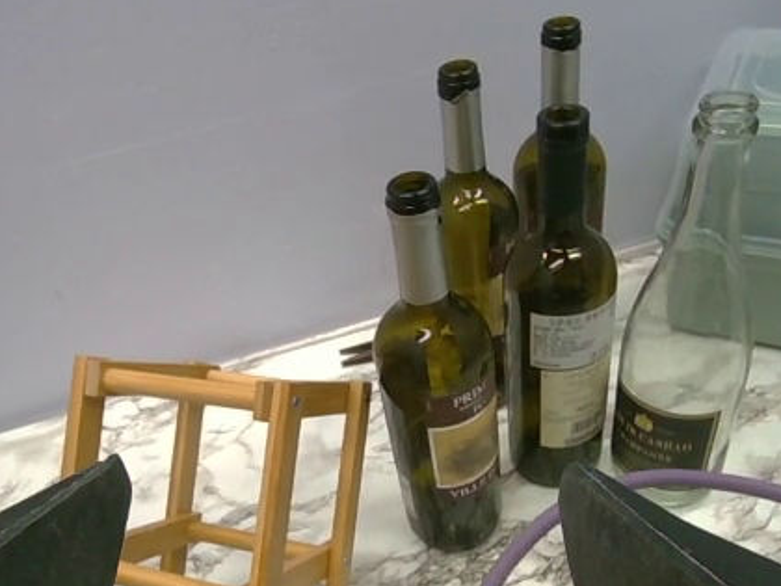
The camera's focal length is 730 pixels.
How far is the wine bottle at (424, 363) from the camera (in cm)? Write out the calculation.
Physical size: about 7.1 cm
Edge pixels: (378, 372), (493, 350)
Size in pixels = sqrt((493 - 378)^2 + (372 - 350)^2) = 117 px
Distance from the camera = focal length * physical size / size in pixels = 730 * 7.1 / 117 = 44.3 cm
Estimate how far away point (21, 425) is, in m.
0.750
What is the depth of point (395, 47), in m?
0.613
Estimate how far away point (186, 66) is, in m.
0.581
